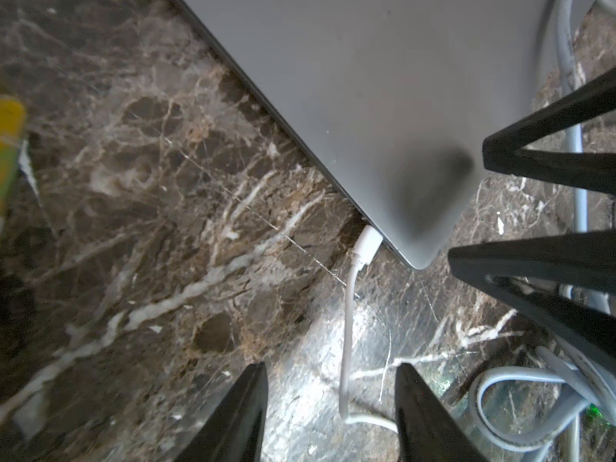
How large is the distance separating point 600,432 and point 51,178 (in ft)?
1.35

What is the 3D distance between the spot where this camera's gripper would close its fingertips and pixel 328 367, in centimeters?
3.5

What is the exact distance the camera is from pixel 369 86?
0.12 m

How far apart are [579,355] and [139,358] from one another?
235 millimetres

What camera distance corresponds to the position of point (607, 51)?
0.22 metres

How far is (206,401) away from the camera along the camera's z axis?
11.0 cm

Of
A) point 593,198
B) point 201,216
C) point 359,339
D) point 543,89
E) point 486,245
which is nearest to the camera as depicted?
point 486,245

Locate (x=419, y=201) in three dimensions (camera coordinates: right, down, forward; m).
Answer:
(0.059, -0.014, 0.131)

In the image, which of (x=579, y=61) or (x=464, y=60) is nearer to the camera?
(x=464, y=60)

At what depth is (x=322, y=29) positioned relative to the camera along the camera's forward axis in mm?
115

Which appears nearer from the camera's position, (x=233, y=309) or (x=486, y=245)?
(x=486, y=245)

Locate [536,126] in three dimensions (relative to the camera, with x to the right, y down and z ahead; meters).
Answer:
(0.106, -0.045, 0.112)

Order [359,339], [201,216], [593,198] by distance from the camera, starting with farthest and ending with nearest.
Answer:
[593,198] > [359,339] > [201,216]

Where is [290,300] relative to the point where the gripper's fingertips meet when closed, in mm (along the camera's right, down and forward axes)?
(-16, -20, 27)

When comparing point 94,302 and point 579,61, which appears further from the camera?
point 579,61

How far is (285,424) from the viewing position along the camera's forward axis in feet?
0.39

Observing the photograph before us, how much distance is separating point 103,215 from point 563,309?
16.8 centimetres

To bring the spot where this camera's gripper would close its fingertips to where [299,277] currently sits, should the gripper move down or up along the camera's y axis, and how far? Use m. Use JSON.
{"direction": "up", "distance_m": 0.030}

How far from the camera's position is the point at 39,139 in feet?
0.31

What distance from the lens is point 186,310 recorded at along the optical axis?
10.8cm

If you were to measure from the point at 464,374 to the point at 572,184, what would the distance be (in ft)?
0.39

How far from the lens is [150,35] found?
106mm

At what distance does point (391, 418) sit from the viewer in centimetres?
13.9

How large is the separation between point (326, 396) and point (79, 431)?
0.09 meters

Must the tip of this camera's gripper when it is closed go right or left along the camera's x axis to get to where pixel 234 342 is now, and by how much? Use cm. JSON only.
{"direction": "left", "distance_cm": 3.9}

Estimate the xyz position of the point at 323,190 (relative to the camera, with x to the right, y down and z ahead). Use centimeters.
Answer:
(0.8, -1.8, 12.8)

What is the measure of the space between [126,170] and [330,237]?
0.285ft
